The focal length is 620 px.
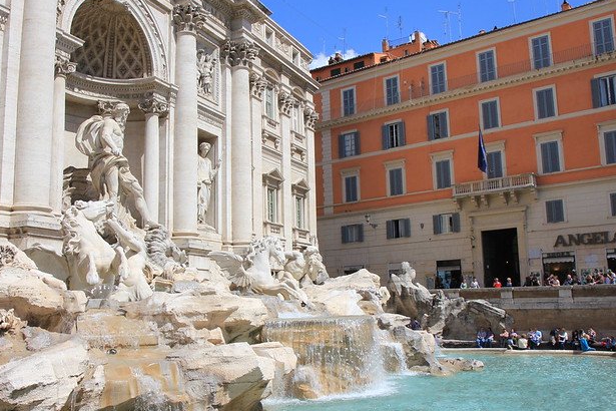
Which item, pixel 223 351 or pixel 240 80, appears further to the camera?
pixel 240 80

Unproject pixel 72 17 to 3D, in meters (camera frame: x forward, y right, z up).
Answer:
(15.35, -5.85, 4.67)

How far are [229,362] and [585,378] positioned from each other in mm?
8377

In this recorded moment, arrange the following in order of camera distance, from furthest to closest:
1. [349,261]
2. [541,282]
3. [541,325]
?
[349,261] → [541,282] → [541,325]

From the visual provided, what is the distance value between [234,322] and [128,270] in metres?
2.28

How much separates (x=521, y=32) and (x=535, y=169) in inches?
261

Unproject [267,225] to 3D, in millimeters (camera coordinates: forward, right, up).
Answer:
(23935, -1553, -757)

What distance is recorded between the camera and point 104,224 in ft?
40.1

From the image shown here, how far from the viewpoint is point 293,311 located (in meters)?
14.2

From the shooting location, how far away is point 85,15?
17.0 metres

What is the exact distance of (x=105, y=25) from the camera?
17775 millimetres

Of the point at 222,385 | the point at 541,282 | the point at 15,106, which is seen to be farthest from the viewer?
the point at 541,282

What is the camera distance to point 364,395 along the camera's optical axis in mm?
10750

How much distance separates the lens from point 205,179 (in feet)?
65.8

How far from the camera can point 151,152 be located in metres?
18.1

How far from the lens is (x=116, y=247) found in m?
11.5

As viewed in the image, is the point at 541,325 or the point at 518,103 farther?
the point at 518,103

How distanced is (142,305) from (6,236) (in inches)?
190

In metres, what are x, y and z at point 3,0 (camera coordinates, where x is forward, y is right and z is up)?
(13.31, -6.58, 4.42)

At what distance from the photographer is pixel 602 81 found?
2722 centimetres

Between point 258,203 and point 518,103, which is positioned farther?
point 518,103

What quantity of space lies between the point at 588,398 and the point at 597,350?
833cm

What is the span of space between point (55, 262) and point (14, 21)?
533 centimetres
